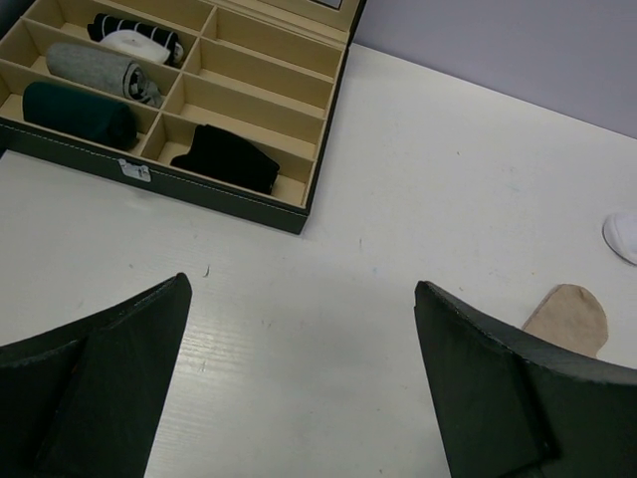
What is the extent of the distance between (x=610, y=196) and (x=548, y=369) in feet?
2.09

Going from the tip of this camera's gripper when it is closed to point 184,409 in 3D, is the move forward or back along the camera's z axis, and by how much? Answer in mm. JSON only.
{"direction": "forward", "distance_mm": 180}

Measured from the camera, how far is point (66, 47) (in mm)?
378

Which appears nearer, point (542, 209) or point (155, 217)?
point (155, 217)

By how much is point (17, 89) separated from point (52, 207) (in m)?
0.14

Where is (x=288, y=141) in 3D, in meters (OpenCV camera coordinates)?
(-0.034, -0.117, 0.460)

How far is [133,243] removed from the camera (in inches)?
14.75

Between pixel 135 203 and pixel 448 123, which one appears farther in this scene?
pixel 448 123

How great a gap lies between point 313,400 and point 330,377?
2.7 cm

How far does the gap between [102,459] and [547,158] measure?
63.4cm

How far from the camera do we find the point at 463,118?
554 mm

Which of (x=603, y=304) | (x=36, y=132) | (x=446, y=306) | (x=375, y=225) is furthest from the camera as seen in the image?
(x=603, y=304)

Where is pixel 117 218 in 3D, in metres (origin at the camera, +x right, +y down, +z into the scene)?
(-0.196, -0.023, 0.381)

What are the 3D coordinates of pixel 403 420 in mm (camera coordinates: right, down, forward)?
(82, 170, 368)

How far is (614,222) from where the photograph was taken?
1.739 feet

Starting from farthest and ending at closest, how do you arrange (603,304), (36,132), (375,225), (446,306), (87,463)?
(603,304)
(375,225)
(36,132)
(446,306)
(87,463)

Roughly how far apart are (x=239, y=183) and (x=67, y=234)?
168mm

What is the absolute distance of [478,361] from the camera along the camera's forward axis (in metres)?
0.09

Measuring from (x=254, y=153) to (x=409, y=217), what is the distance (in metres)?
0.20

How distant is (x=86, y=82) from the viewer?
374 mm

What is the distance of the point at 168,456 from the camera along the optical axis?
0.31 m

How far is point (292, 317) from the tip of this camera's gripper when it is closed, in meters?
0.24

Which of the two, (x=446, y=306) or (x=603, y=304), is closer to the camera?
(x=446, y=306)

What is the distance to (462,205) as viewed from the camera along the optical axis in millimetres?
489

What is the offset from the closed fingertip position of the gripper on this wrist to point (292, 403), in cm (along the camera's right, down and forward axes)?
(-1.7, 12.9, 20.2)

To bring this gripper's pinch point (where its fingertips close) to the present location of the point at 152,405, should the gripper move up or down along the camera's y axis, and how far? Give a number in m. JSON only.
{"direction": "down", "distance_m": 0.032}

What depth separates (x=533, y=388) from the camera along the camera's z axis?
67mm
